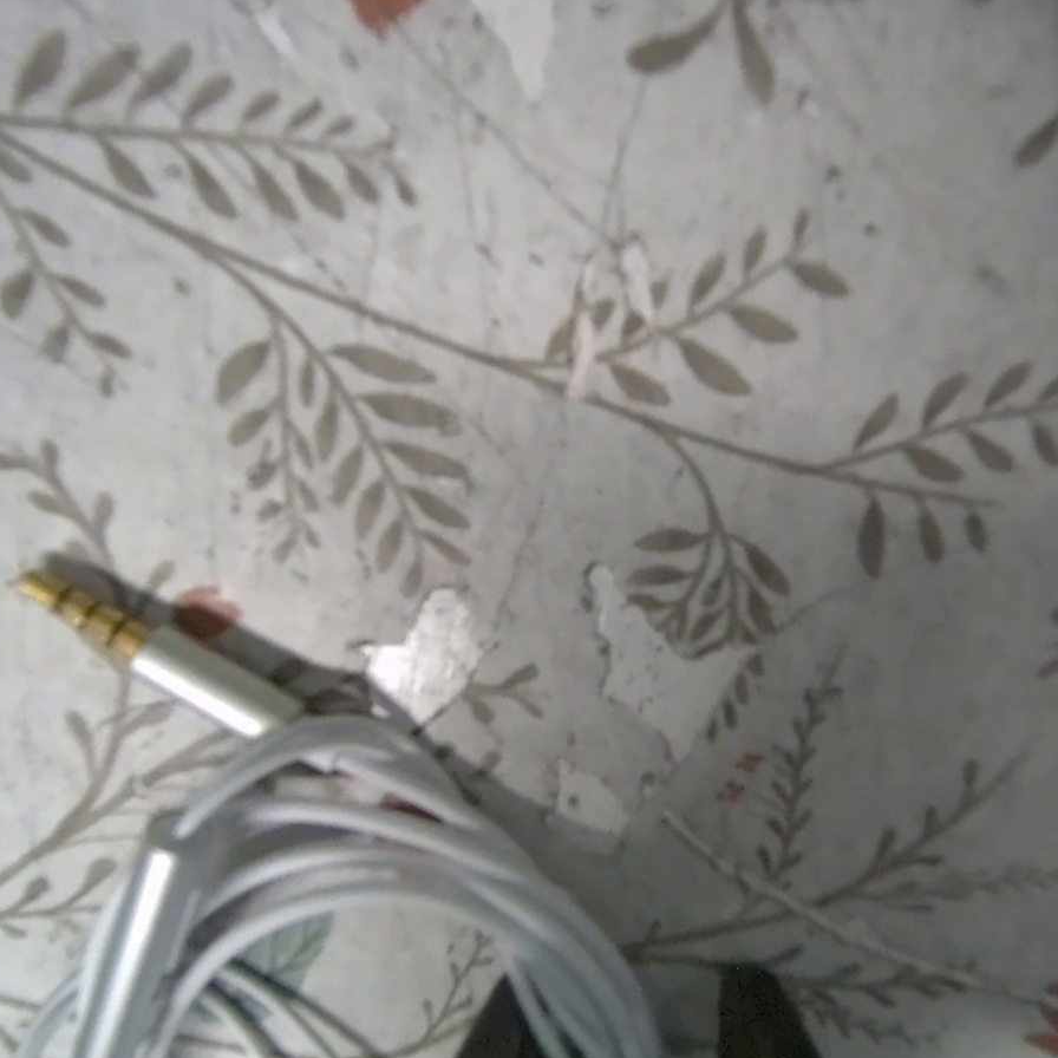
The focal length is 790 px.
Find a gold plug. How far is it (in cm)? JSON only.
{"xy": [78, 609], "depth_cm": 8.2}
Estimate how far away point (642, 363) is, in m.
0.078
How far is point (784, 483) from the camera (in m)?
0.081
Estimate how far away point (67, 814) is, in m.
0.090
